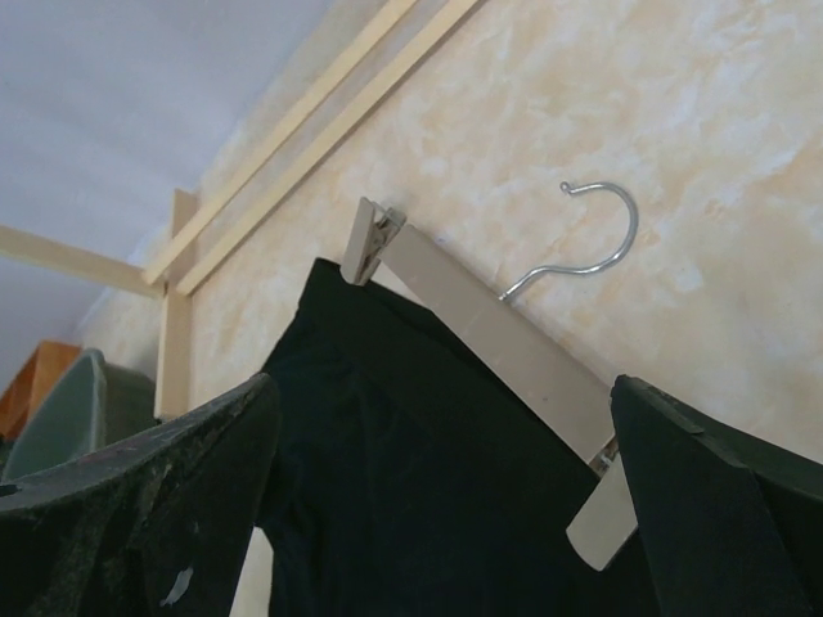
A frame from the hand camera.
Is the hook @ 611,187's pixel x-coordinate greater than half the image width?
Yes.
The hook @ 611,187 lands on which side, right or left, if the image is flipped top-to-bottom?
Right.
